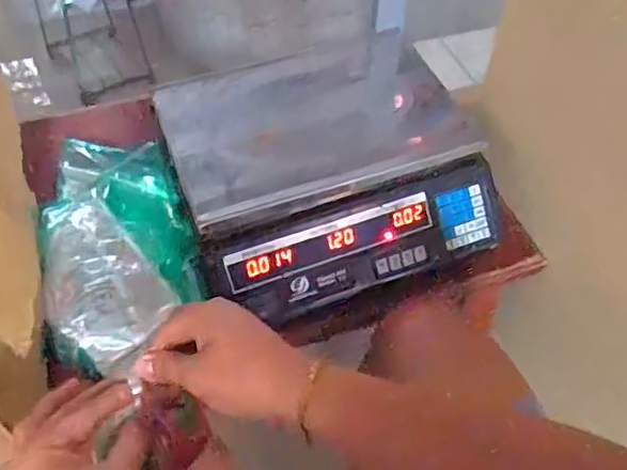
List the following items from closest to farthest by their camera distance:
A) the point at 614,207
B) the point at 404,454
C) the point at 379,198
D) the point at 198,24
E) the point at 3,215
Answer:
the point at 404,454 < the point at 3,215 < the point at 614,207 < the point at 379,198 < the point at 198,24

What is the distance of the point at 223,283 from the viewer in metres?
0.630

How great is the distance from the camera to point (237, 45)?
1088mm

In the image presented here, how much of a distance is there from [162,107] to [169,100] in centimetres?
1.4

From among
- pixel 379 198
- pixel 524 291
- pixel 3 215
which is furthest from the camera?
pixel 524 291

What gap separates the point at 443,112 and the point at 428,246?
0.168 m

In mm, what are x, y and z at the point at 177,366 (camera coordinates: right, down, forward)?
(-86, 83, 386)

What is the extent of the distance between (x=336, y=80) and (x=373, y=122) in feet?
0.249

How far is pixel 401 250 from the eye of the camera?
0.691 meters

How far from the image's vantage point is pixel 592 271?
2.179 feet

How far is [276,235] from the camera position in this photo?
0.652 meters

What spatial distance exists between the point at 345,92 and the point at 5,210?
424 millimetres

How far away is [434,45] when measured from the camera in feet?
2.769

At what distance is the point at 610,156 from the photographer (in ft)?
1.925

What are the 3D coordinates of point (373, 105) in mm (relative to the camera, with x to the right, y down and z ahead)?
(73, -159, 751)

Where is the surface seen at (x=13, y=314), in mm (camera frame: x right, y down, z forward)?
(-224, 59, 456)

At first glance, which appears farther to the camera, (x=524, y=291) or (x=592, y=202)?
(x=524, y=291)

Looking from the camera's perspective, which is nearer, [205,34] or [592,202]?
[592,202]

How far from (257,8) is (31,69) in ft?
1.277

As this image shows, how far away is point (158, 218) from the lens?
69.5 centimetres

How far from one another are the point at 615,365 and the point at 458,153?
293 millimetres

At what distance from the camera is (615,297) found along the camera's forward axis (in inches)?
25.53

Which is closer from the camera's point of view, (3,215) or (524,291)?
(3,215)
